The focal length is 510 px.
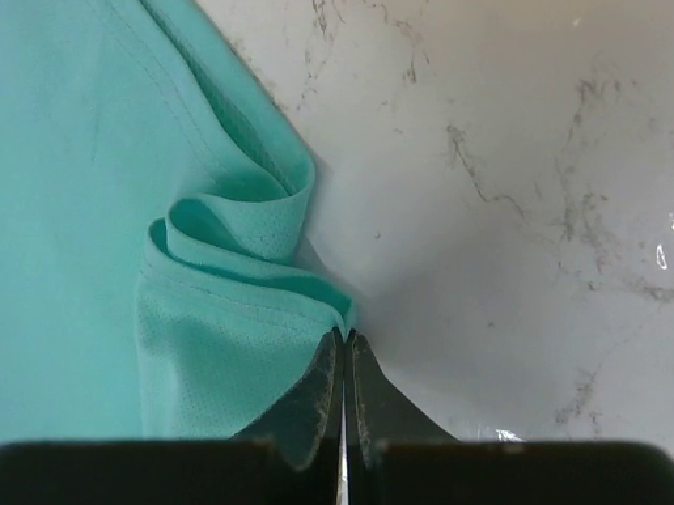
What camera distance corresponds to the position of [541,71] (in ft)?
0.386

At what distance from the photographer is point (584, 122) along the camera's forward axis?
4.54 inches

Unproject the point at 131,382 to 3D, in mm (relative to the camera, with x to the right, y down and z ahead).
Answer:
(-81, 51, 201)

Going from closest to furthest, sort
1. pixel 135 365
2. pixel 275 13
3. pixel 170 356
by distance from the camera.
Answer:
pixel 275 13, pixel 170 356, pixel 135 365

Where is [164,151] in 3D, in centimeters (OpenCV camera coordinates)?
(-5.6, -3.3, 16.9)

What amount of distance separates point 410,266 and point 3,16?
0.588 ft

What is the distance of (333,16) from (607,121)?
74 millimetres

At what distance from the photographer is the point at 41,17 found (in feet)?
0.611

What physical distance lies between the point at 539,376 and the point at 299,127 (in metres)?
0.095

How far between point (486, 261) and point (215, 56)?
0.325ft

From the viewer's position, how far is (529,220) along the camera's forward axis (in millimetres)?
124

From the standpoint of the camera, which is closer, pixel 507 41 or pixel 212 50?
pixel 507 41

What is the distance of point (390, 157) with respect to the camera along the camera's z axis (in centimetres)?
13.8

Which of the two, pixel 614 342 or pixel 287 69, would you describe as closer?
pixel 614 342

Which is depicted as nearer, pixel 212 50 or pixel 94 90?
pixel 212 50

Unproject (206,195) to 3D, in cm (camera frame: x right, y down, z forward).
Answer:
(-3.9, -1.7, 15.3)

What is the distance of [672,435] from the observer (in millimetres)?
117

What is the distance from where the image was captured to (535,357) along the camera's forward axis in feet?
0.423

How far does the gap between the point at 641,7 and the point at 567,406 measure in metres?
0.093

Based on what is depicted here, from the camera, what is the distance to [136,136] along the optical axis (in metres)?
0.175

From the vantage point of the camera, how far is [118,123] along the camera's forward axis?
177 mm

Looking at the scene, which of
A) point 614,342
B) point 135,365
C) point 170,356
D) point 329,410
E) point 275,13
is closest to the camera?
point 329,410
